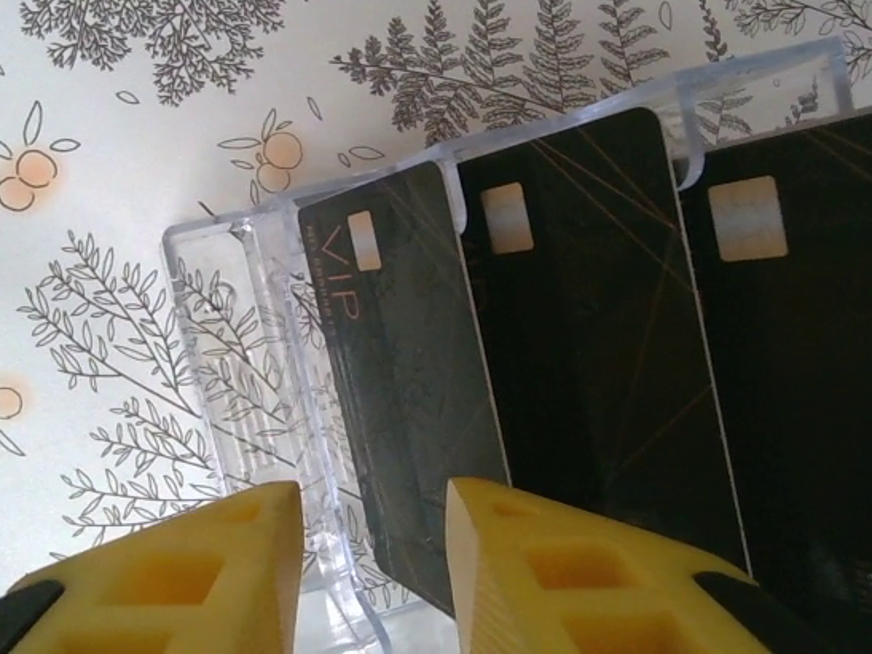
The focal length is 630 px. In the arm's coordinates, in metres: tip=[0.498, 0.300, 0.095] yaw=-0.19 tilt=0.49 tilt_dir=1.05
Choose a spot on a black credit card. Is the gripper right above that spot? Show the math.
Black credit card: at (780, 208)
Spot straight below the gripper: (324, 410)
Error right in the picture ≈ 0.050 m
Error up in the picture ≈ 0.042 m
Picture right, in the arm's axes = (cos(yaw), sin(yaw)) = (cos(-0.19), sin(-0.19)) = (0.982, -0.189)
Picture up, in the arm's axes = (-sin(yaw), cos(yaw)) = (0.189, 0.982)
Move = error right × picture right + error up × picture up = 0.050 × (0.982, -0.189) + 0.042 × (0.189, 0.982) = (0.057, 0.032) m
Target = tip + move = (0.498, 0.300) + (0.057, 0.032) = (0.555, 0.332) m
Length of the move = √(0.057² + 0.032²) = 0.065 m
Lined up (within 0.02 m)? 0.065 ≥ 0.02, so no
